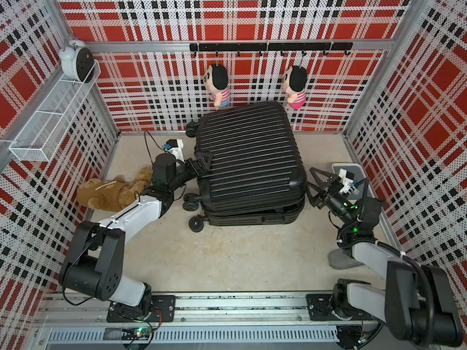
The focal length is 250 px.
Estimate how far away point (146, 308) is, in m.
0.68
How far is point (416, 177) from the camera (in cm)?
84.8
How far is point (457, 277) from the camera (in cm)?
70.8
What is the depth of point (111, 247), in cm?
44.6
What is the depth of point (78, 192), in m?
0.94
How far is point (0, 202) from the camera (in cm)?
63.1
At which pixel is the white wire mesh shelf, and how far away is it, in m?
(41, 137), 0.704 m
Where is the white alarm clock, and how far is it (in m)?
(78, 62), 0.803 m
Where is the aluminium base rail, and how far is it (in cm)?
(191, 321), 73.9 cm
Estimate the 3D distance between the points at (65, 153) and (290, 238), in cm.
87.5
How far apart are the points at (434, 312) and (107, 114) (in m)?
1.25
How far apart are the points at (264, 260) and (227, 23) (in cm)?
84.5
